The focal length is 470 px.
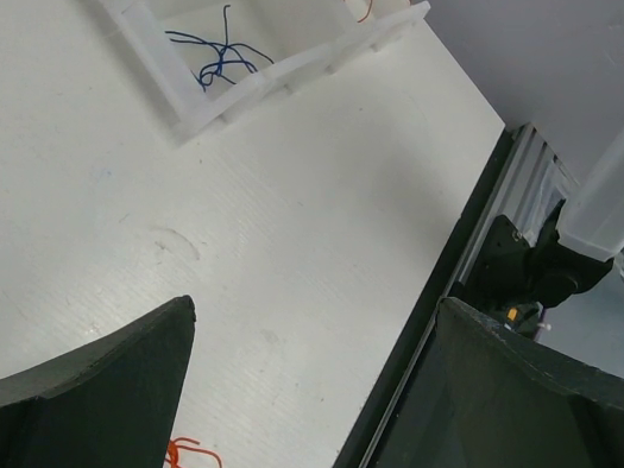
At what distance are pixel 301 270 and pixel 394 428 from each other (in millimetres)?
178

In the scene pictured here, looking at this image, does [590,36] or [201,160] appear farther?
[590,36]

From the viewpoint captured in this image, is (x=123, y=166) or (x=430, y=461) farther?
(x=430, y=461)

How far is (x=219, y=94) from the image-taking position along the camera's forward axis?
434 millimetres

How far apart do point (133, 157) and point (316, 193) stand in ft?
0.57

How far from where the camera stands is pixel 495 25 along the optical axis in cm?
66.5

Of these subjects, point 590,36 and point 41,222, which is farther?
point 590,36

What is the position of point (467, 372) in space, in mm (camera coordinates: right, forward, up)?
(40, 117, -35)

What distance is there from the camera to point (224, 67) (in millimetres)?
446

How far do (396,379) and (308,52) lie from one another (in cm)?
31.9

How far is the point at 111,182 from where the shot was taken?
1.183 feet

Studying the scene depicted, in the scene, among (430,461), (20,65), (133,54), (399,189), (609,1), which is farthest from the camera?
(609,1)

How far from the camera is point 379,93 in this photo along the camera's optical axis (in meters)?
0.56

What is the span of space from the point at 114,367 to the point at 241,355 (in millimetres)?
298

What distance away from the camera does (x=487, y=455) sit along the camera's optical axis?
4.05 inches

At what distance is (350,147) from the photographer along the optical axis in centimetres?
51.1

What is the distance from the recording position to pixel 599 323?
0.69 meters

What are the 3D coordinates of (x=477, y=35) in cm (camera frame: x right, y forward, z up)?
(24.2, 68.7, 29.1)

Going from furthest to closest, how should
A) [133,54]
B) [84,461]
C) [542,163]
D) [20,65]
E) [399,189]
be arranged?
[542,163], [399,189], [133,54], [20,65], [84,461]

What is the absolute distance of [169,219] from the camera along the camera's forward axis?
14.88 inches

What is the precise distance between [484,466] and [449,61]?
65.1cm

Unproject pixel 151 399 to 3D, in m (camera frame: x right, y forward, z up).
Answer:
(-0.039, 0.111, -0.040)

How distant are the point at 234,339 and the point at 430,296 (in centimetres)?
24.2
